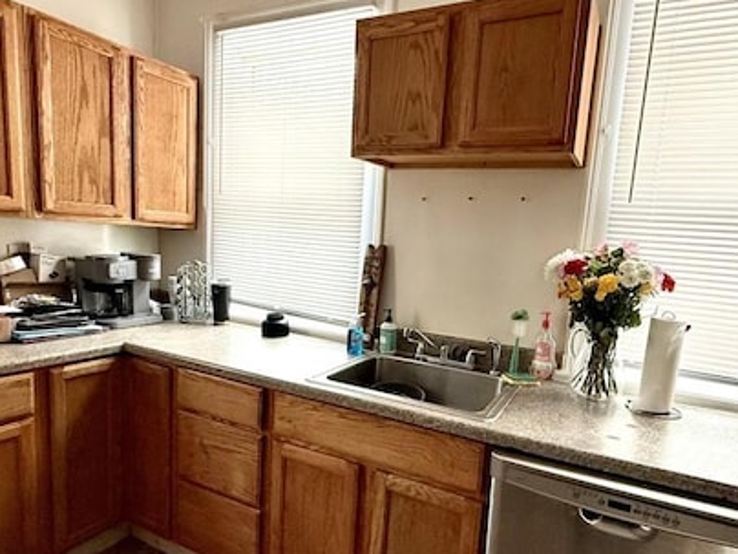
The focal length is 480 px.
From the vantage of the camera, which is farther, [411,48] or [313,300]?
[313,300]

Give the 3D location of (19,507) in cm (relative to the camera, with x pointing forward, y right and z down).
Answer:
(171, -122, 81)

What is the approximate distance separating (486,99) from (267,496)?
1563 millimetres

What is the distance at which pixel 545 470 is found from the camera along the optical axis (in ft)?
3.75

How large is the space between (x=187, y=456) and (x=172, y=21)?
88.7 inches

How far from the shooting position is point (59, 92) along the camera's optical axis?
6.75 ft

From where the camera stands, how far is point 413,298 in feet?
6.84

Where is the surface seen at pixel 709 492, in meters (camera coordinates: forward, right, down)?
(1.00, 0.77, 0.49)

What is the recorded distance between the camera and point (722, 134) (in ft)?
5.05

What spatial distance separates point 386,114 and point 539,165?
60 cm

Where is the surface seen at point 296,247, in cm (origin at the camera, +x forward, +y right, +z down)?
(244, -35, -14)

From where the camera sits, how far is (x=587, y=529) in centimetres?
110

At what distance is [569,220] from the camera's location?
1758 millimetres

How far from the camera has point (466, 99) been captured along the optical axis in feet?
5.30

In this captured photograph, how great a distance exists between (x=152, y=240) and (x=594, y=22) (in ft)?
7.98

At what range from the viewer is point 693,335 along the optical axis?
160 cm

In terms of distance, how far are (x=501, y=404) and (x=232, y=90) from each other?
2084 mm

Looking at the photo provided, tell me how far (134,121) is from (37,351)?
3.72 ft

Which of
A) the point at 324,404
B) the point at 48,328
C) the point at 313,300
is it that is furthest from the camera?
the point at 313,300

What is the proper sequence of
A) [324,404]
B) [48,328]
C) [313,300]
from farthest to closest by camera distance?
[313,300]
[48,328]
[324,404]

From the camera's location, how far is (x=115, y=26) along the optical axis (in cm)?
259

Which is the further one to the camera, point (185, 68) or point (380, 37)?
point (185, 68)
